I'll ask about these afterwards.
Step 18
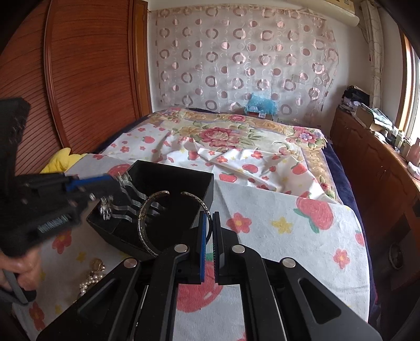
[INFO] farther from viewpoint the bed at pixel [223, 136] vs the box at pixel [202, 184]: The bed.
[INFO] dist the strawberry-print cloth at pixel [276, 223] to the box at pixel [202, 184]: 123 millimeters.
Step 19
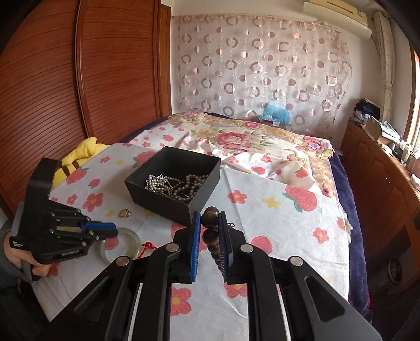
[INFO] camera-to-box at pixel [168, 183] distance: 320 millimeters.
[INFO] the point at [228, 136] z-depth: 1167 millimeters.
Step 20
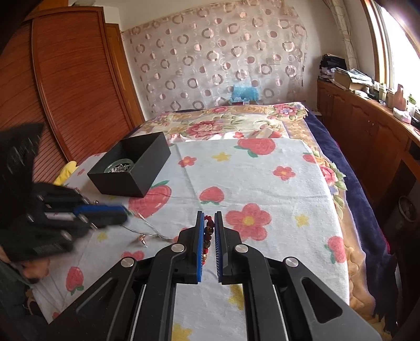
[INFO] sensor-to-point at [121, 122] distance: 1215 millimeters.
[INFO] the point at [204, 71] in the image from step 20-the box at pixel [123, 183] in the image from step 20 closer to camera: The box at pixel [123, 183] in the image from step 20.
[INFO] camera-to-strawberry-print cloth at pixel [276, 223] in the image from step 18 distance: 218 millimeters.
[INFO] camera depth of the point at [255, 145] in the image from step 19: 1064 millimeters.
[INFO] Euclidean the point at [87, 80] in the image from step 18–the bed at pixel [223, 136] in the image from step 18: 966 millimeters.
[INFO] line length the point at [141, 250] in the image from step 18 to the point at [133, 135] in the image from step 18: 929 millimeters.
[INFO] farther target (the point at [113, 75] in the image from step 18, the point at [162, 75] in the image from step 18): The point at [162, 75] in the image from step 18.
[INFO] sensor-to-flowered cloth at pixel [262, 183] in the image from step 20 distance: 226 millimeters.
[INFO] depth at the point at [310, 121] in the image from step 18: 1629 millimeters.
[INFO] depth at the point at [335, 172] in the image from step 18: 748 millimeters.
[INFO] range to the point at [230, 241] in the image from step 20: 88 millimeters.
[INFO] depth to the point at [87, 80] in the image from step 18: 621 millimeters.
